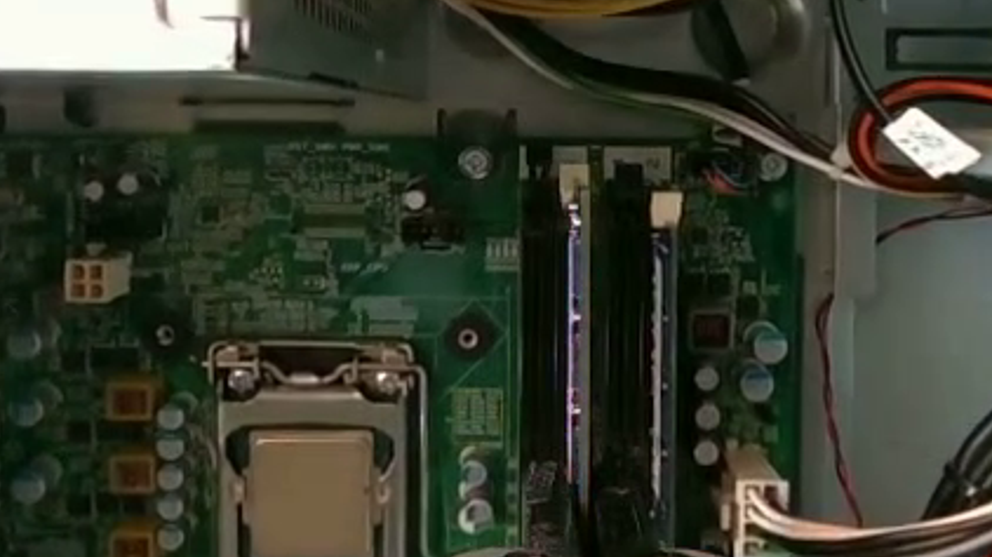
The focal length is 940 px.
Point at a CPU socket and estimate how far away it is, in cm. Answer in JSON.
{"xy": [320, 419], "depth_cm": 22.4}
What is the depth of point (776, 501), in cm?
20.8
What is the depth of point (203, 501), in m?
0.227
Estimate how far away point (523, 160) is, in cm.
22.7
